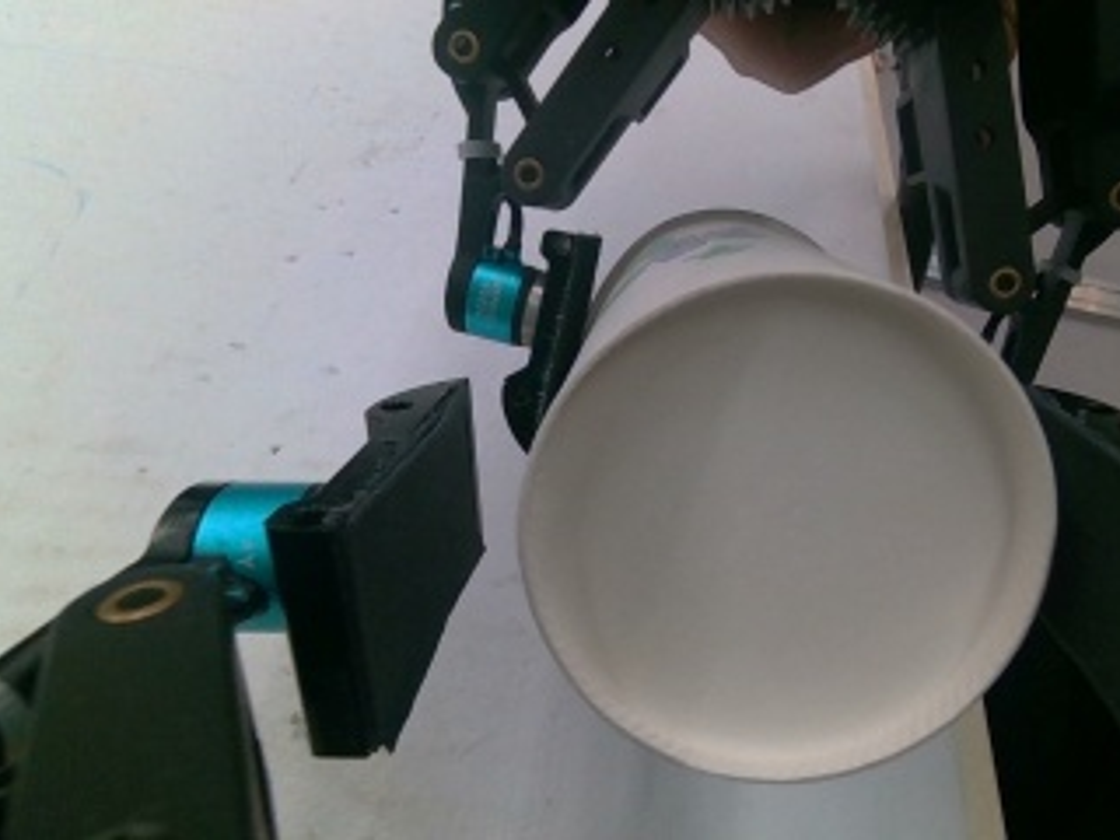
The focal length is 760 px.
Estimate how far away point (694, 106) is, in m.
0.359
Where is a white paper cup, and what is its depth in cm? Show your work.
Pixel: (789, 498)
Edges: (554, 403), (1020, 637)
Size in pixels = √((1020 − 554)² + (637 − 403)²) = 521 px
True size ≈ 5.3 cm
Depth = focal length × true size / size in pixels = 760 × 5.3 / 521 = 7.7 cm
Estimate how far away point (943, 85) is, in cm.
12.1
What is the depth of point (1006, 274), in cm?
12.8
